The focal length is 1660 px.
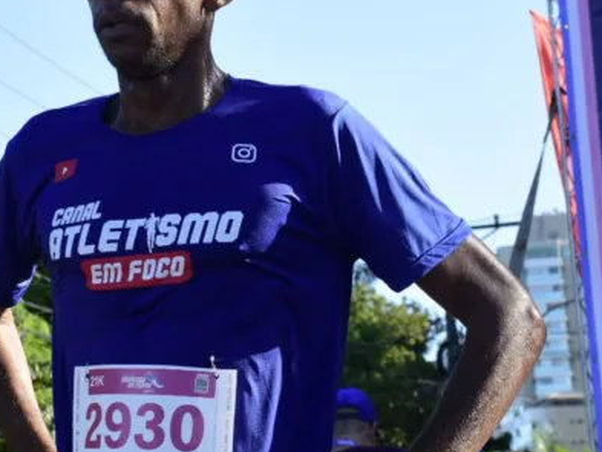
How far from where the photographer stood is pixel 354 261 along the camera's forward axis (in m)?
2.81

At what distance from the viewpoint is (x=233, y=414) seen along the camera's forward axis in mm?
2589

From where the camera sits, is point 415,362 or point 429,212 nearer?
point 429,212

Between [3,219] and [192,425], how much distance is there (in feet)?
2.38

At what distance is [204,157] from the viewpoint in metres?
2.75

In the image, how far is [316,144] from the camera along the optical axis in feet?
8.96

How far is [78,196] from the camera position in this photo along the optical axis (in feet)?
9.30

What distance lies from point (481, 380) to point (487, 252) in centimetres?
23

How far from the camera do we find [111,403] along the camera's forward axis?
8.72 feet

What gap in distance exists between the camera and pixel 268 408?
103 inches

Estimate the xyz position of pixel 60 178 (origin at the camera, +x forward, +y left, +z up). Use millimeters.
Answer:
(2909, 424, 84)

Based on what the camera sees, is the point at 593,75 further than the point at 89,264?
Yes

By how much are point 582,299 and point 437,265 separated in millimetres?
3519

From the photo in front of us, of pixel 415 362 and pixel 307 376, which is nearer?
pixel 307 376

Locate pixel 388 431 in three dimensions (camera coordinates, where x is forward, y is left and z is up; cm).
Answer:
(4294, -223, -527)

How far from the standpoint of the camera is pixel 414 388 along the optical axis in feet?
145

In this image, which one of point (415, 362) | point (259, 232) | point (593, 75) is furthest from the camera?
point (415, 362)

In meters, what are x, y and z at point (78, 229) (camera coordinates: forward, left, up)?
(2.79, 0.37, -0.01)

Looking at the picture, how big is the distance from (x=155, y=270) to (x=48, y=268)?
0.24m

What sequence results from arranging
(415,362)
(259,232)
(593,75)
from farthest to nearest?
(415,362) → (593,75) → (259,232)

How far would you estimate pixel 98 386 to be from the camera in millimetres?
2687

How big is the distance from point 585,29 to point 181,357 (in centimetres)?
382

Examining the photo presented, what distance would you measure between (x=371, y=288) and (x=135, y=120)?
53.2 metres
